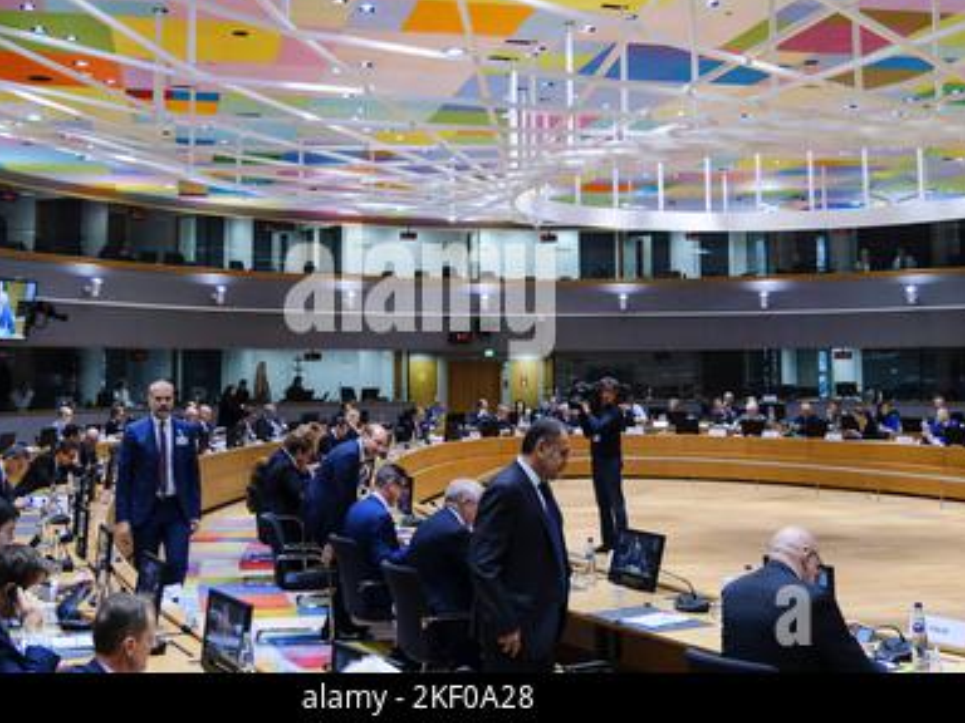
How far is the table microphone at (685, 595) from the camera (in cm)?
559.0
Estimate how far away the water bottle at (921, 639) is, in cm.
457.8
